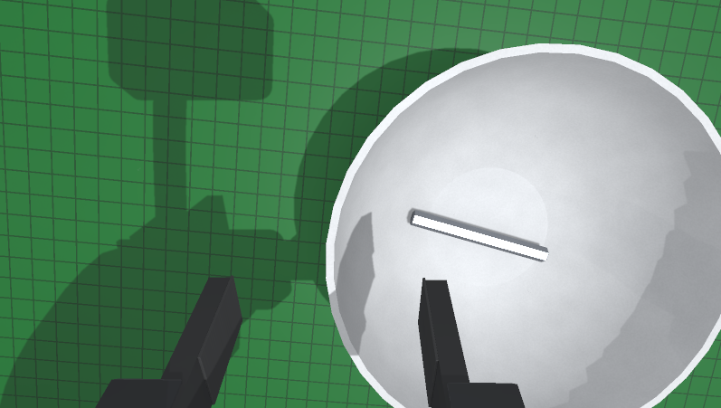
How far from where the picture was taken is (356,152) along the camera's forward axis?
21.7cm

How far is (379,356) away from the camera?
0.597 ft

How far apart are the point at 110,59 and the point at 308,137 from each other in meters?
0.103

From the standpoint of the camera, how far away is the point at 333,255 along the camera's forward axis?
0.158 m

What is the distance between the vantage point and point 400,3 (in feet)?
0.674

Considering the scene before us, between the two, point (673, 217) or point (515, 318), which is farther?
point (515, 318)

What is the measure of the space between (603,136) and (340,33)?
13.2 centimetres

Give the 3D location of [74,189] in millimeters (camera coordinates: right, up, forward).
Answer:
(-148, 7, 220)

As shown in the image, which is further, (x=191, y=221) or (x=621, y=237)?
(x=191, y=221)

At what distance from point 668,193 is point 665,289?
1.72 inches

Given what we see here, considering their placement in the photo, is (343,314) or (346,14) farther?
(346,14)

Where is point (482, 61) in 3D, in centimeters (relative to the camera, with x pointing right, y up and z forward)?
(4.3, 5.0, 14.7)

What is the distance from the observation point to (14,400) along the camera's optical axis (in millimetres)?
240

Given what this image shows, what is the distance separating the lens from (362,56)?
0.209 m

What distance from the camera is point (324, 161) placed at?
0.218 m

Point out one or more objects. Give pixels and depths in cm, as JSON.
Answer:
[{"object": "bowl", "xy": [564, 189], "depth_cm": 21.5}]

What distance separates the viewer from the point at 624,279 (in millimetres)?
202

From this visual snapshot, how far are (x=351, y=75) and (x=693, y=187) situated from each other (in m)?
0.158
